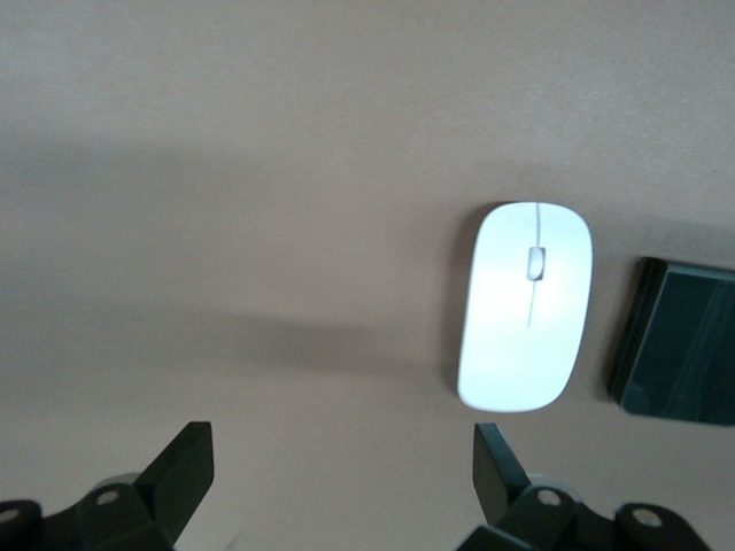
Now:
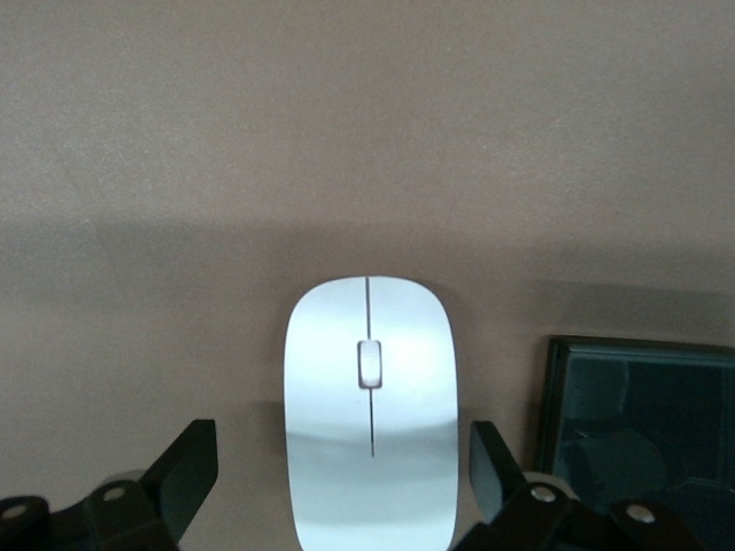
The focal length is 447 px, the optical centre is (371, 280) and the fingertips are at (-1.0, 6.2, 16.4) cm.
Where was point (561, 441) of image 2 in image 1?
[643, 345]
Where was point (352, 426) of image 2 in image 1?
[517, 304]
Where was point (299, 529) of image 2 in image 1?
[462, 384]
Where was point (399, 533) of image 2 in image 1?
[531, 383]
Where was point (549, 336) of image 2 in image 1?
[647, 258]
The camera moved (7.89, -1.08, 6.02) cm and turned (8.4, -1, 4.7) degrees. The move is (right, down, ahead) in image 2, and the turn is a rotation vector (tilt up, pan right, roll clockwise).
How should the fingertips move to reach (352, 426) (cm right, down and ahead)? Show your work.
In image 1: (517, 304)
Lens distortion: small
Corrected for the turn = (517, 304) rotated by (-8.4, 1, -4.7) degrees = (532, 358)
Disparity in x = 532 - 352 = 180 px
Pixels from centre = 532 - 371 = 161 px
Depth = (focal length * move right - pixels from centre * move ahead) / disparity = (447 * 7.89 - 161 * 6.02) / 180 = (3526.83 - 969.22) / 180 = 2557.61 / 180 = 14.2 cm
Right of the camera = (x - centre x) * depth / focal length = (352 - 371) * 14.2 / 447 = -0.6 cm
Down from the camera = (y - centre y) * depth / focal length = (426 - 280) * 14.2 / 447 = 4.6 cm
Offset = (right, down, depth) - fingertips = (-0.6, 4.6, 14.2) - (-1.0, 6.2, 16.4) = (0.4, -1.6, -2.2) cm
Would closing now pinch that exact spot? maybe
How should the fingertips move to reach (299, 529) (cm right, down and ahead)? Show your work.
In image 1: (462, 384)
Lens distortion: small
Corrected for the turn = (462, 384) rotated by (-8.4, 1, -4.7) degrees = (486, 448)
Disparity in x = 486 - 299 = 187 px
Pixels from centre = 486 - 371 = 115 px
Depth = (focal length * move right - pixels from centre * move ahead) / disparity = (447 * 7.89 - 115 * 6.02) / 187 = (3526.83 - 692.3) / 187 = 2834.53 / 187 = 15.2 cm
Right of the camera = (x - centre x) * depth / focal length = (299 - 371) * 15.2 / 447 = -2.4 cm
Down from the camera = (y - centre y) * depth / focal length = (529 - 280) * 15.2 / 447 = 8.5 cm
Offset = (right, down, depth) - fingertips = (-2.4, 8.5, 15.2) - (-1.0, 6.2, 16.4) = (-1.4, 2.3, -1.2) cm
Would closing now pinch that exact spot? no
